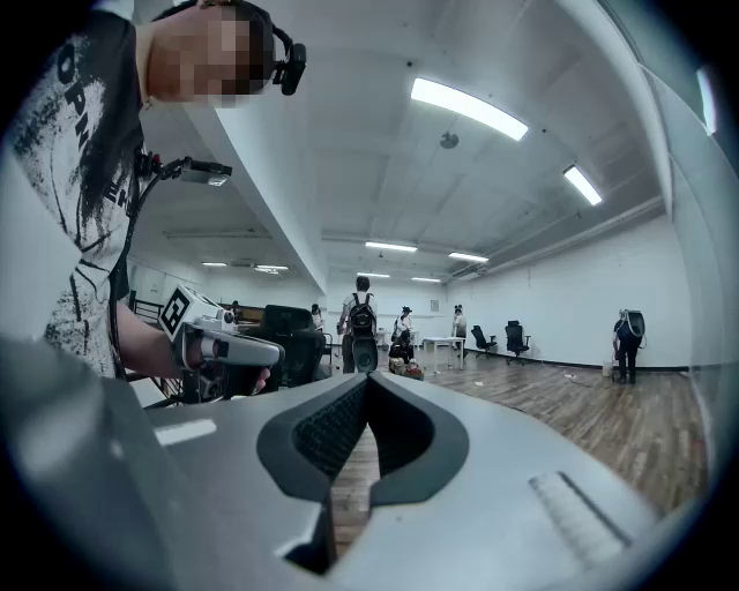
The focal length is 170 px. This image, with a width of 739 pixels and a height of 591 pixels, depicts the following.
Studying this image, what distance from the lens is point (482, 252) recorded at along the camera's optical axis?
193.38 inches

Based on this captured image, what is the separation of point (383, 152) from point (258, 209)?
2.093 m

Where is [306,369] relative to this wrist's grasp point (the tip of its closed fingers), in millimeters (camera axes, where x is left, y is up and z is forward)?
(408, -488, 974)

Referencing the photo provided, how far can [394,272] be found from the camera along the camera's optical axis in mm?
5778

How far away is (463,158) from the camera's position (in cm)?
224.7

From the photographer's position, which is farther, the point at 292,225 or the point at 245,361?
the point at 292,225

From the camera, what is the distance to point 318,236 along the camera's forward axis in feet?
12.132

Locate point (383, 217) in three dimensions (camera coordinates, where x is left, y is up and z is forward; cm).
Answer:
(-35.9, 166.8, 387.3)

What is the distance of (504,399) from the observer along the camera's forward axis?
1.974 metres

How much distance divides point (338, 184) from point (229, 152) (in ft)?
7.852

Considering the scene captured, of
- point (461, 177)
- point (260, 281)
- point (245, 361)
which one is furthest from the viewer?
point (260, 281)

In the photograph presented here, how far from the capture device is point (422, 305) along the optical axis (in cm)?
573.8

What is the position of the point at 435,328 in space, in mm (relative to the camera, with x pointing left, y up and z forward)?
(-2306, -1330, 5691)

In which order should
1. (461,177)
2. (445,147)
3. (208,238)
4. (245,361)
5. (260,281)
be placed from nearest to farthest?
(245,361) < (445,147) < (461,177) < (208,238) < (260,281)

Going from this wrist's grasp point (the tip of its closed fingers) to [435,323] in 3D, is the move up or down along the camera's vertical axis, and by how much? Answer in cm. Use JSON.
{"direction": "down", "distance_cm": 112.2}

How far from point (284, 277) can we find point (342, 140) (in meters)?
4.520

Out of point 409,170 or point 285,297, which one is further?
point 285,297

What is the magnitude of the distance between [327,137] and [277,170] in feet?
3.869

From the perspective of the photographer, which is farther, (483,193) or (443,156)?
(483,193)

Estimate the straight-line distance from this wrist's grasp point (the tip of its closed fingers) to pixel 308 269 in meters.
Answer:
3.323

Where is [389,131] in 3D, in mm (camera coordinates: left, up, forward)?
(-301, 2245, 1966)

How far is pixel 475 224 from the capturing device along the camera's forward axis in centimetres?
379.7

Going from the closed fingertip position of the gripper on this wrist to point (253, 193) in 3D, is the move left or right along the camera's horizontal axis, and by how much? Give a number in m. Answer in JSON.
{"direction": "left", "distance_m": 1.009}

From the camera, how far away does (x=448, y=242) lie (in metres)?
4.652

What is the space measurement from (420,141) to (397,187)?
1010 mm

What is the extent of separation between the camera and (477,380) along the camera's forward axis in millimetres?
3061

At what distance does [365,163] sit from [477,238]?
3606mm
